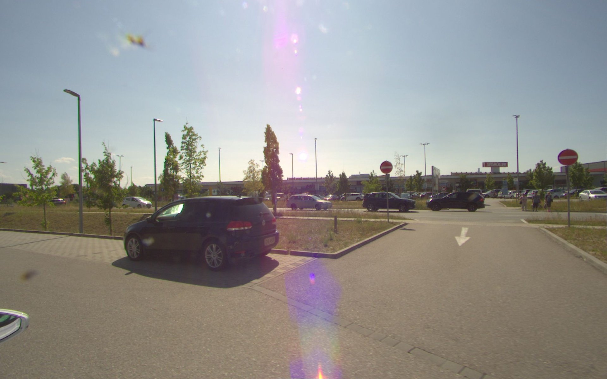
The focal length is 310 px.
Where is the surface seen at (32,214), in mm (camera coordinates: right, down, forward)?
(-24719, 1727, 28288)

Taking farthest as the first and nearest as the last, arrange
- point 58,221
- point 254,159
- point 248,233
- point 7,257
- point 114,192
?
1. point 254,159
2. point 58,221
3. point 114,192
4. point 7,257
5. point 248,233

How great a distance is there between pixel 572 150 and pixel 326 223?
10.1m

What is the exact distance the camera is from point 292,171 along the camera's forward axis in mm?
44838

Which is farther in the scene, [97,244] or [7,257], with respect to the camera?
[97,244]

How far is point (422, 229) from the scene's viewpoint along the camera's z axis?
1262cm

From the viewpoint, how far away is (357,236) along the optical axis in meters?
10.7

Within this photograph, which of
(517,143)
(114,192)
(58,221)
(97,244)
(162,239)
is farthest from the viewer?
(517,143)

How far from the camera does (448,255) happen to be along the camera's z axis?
7.44m

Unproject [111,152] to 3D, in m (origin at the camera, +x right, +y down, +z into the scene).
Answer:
(-12.11, -2.62, 19.51)

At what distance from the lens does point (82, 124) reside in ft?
45.3

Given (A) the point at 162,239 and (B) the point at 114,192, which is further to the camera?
(B) the point at 114,192

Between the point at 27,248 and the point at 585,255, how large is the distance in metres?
14.9

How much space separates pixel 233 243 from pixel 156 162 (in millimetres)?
20699

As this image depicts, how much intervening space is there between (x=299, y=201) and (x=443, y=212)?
509 inches

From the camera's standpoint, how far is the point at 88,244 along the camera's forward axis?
33.1 ft

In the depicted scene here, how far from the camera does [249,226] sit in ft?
21.2

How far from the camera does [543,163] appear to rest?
3705 centimetres

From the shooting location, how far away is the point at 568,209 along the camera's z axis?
85.2ft

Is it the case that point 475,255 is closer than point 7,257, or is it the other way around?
point 475,255

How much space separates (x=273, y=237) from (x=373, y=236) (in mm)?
4601

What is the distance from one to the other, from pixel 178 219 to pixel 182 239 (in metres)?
0.47

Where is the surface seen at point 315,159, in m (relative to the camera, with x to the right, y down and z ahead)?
(2.00, -5.75, 51.82)
